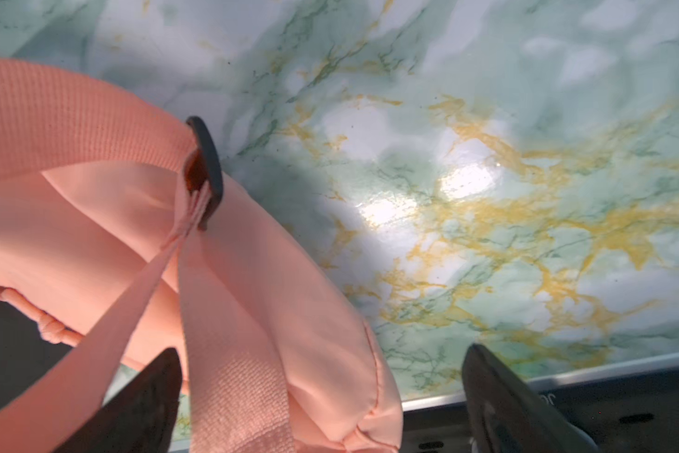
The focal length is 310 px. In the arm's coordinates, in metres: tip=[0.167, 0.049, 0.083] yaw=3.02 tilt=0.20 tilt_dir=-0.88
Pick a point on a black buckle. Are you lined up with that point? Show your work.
Black buckle: pixel (202, 171)
Going straight down, the gripper lands at: (336, 238)
Error right in the picture ≈ -0.052 m
Error up in the picture ≈ 0.044 m
Picture right, in the arm's axes = (cos(yaw), sin(yaw)) = (cos(3.02), sin(3.02)) = (-0.993, 0.121)
Picture up, in the arm's axes = (-sin(yaw), cos(yaw)) = (-0.121, -0.993)
Move = error right · picture right + error up · picture up = -0.052 · (-0.993, 0.121) + 0.044 · (-0.121, -0.993) = (0.046, -0.050) m
New position = tip + move = (0.167, 0.049) + (0.046, -0.050) = (0.213, -0.001) m
Length of the move = √(0.046² + (-0.050)²) = 0.068 m
Lined up (within 0.02 m)? 0.068 ≥ 0.02, so no
